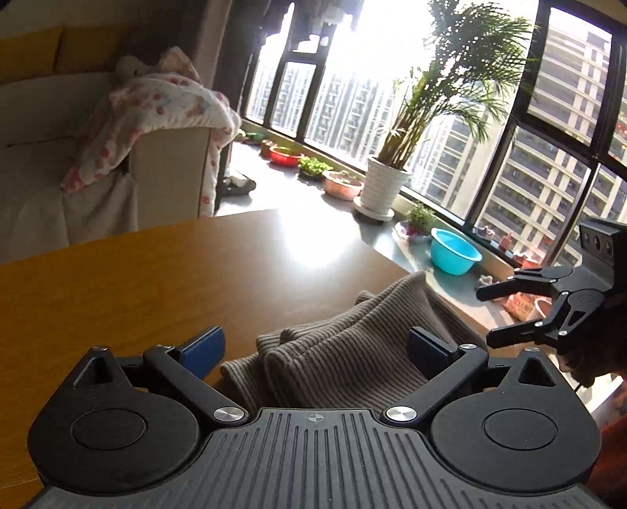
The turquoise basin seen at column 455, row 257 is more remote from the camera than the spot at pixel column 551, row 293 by 1.482 m.
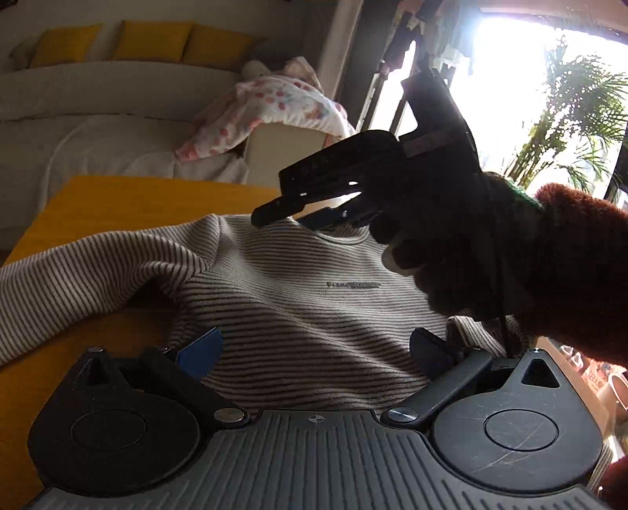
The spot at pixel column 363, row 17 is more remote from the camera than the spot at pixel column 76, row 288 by 0.868 m.
